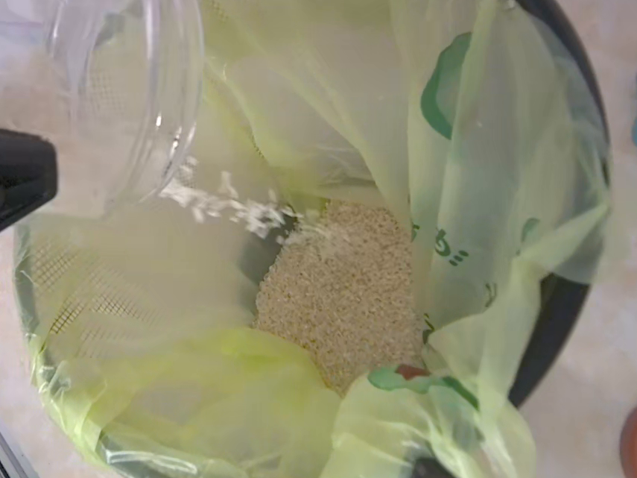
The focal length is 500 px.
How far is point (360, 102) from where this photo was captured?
29.4 centimetres

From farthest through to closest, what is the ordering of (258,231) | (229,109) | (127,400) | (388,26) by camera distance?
(258,231) → (229,109) → (388,26) → (127,400)

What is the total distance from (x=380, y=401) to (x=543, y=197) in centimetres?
7.6

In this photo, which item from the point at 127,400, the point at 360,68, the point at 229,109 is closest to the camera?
the point at 127,400

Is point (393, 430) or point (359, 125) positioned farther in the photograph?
point (359, 125)

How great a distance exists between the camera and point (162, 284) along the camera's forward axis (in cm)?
30.4

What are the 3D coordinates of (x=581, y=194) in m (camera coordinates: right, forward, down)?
(0.067, 0.167, -0.012)

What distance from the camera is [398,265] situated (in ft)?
1.390

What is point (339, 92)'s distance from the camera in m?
0.291

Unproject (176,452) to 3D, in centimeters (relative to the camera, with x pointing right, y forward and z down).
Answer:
(-5.3, 18.2, 7.4)

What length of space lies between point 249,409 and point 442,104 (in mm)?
154

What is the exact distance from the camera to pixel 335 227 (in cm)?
43.9

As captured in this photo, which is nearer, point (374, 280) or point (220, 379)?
point (220, 379)

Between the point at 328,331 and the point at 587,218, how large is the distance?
10.86 inches

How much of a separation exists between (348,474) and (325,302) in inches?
10.62

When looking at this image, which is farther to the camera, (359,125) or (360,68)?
(359,125)

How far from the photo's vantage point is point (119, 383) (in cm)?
19.9

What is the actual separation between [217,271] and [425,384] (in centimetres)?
22.5

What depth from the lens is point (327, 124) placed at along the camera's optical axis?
0.319m

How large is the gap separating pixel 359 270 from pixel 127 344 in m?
0.225

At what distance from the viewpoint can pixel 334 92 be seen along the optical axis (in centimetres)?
29.3

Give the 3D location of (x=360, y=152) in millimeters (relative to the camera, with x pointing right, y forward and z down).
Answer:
(23, 340, -52)

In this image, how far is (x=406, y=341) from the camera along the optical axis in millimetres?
409
